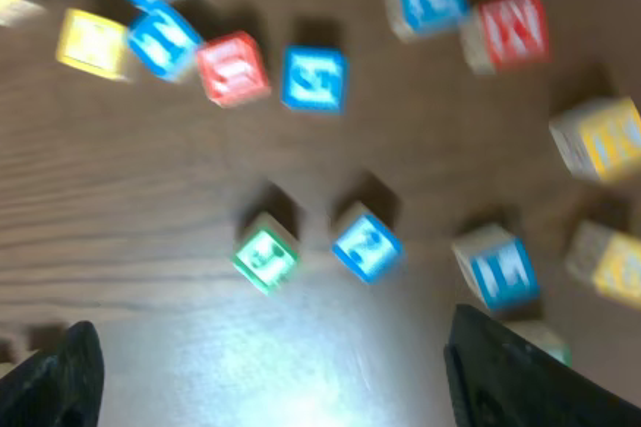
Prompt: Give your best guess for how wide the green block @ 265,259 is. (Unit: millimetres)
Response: 31 millimeters.

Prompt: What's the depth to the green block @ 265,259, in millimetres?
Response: 271 millimeters.

